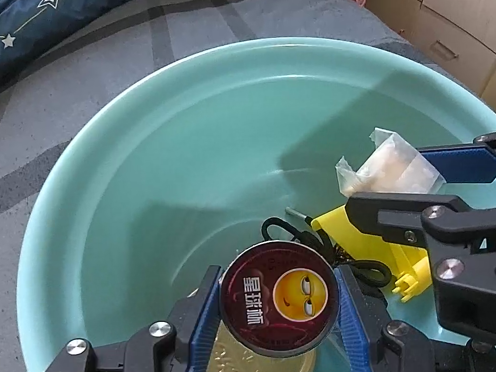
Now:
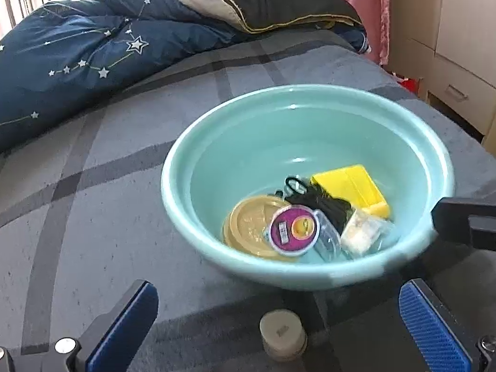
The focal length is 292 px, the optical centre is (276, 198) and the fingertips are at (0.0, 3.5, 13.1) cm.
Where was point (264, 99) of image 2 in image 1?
[218, 67]
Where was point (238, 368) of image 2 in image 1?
out of view
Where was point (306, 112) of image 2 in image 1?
[289, 88]
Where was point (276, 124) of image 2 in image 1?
[240, 110]
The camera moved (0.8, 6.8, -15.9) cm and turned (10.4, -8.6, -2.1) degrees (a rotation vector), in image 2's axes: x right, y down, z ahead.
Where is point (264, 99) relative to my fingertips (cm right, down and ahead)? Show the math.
Match in image 1: (218, 67)
Lens distortion: too large to triangulate
Depth ≈ 34.6 cm
Right of the camera ≈ -1.4 cm
Down from the camera ≈ -12.1 cm
From the fingertips = (right, down, depth) - fingertips = (-1.4, -12.1, 34.6) - (0.0, 3.5, 13.1) = (-1.4, -15.6, 21.5) cm
Between the fingers? no
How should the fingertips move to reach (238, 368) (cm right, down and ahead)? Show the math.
Match in image 1: out of view, so can't triangulate
Depth ≈ 20.7 cm
Right of the camera ≈ -3.1 cm
Down from the camera ≈ 13.8 cm
From the fingertips = (right, down, depth) - fingertips = (-3.1, 13.8, 20.7) - (0.0, 3.5, 13.1) = (-3.1, 10.3, 7.6) cm
Between the fingers? no
